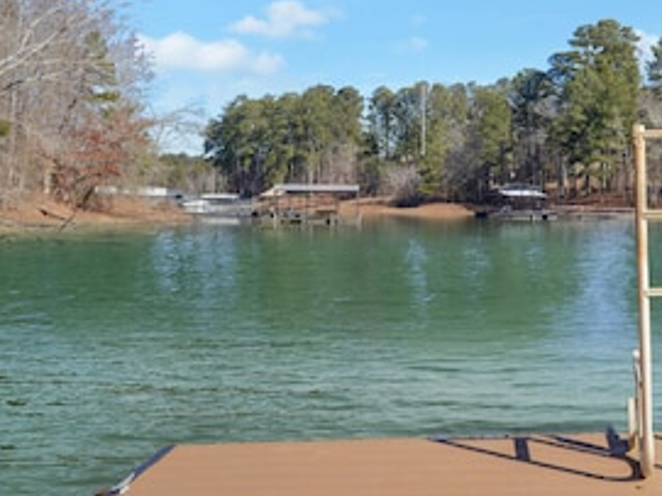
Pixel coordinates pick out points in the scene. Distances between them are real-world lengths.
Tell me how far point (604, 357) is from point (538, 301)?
19.7ft

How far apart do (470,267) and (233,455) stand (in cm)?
1931

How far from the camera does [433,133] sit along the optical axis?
77.8 meters

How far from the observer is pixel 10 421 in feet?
30.0

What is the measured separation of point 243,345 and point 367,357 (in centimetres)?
214

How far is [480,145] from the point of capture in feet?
237

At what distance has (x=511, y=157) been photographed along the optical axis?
7040 cm

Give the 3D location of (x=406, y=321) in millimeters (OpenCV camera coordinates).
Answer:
(1180, 1120, 15156)

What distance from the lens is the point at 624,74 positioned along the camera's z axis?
6020 centimetres

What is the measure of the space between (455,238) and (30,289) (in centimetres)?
2206

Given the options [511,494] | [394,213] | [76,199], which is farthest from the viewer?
[394,213]

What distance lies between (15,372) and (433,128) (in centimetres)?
6951

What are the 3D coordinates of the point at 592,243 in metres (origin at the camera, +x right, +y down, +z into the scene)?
(9.03, -0.14, 33.13)

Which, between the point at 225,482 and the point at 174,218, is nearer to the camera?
the point at 225,482

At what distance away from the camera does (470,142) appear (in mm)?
73409

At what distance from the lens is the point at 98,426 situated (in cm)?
884

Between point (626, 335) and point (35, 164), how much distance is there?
3681 cm

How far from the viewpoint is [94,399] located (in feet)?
32.9

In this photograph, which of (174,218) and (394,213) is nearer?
(174,218)

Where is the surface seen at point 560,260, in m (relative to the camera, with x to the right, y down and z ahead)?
(6.25, 0.35, 26.23)

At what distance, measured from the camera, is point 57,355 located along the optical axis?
12.7 m

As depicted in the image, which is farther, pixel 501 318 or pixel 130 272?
pixel 130 272

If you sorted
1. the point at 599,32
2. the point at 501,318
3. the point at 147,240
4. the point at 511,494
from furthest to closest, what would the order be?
the point at 599,32
the point at 147,240
the point at 501,318
the point at 511,494
